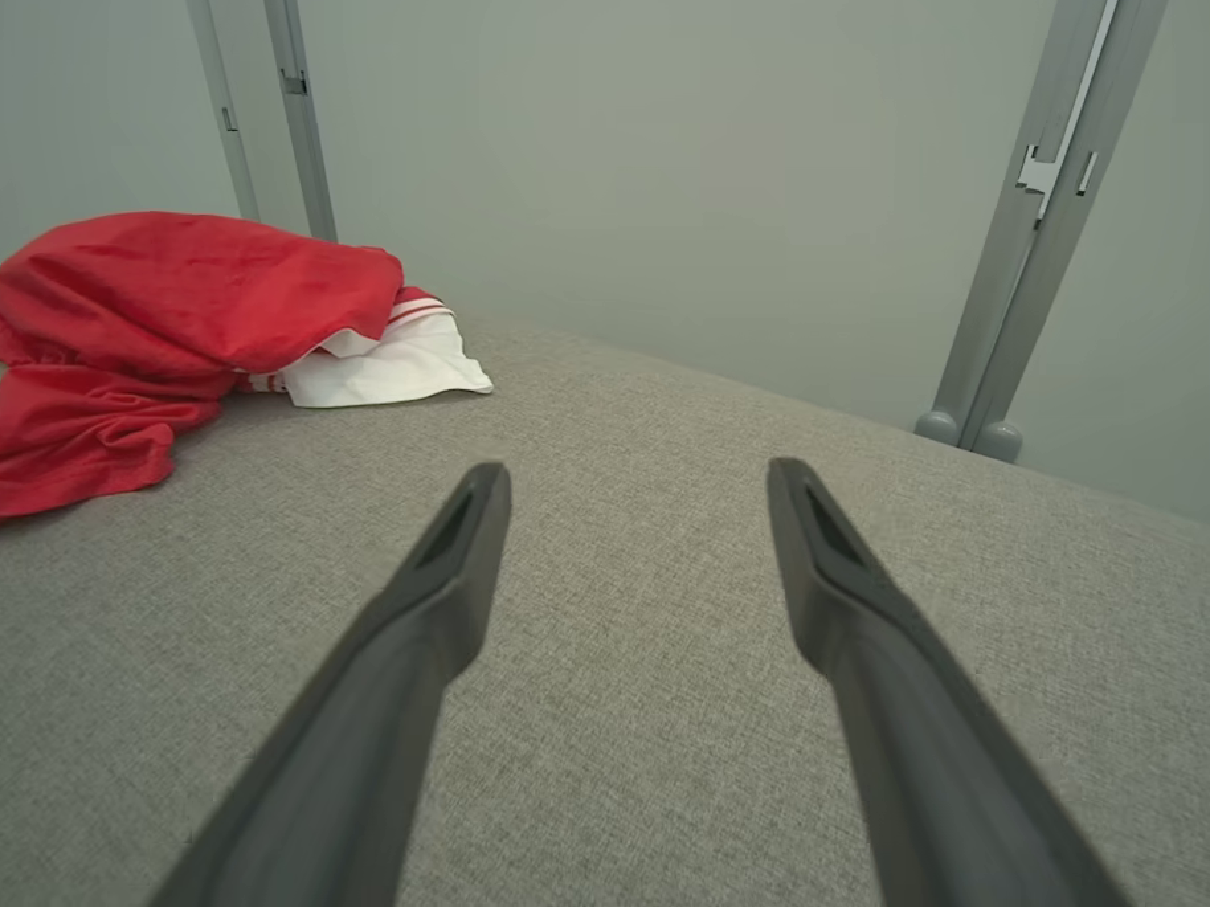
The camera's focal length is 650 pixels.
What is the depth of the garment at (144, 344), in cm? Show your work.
Actual span ~ 12.1 cm
Opposite edges: (71, 225), (195, 427)
Span in the image = sqrt((195 - 71)**2 + (427 - 225)**2) = 237 px
Depth = focal length * actual span / span in the image = 650 * 12.1 / 237 = 33.2 cm
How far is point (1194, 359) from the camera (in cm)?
53.5
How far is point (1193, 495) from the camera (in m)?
0.575
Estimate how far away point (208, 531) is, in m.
0.283
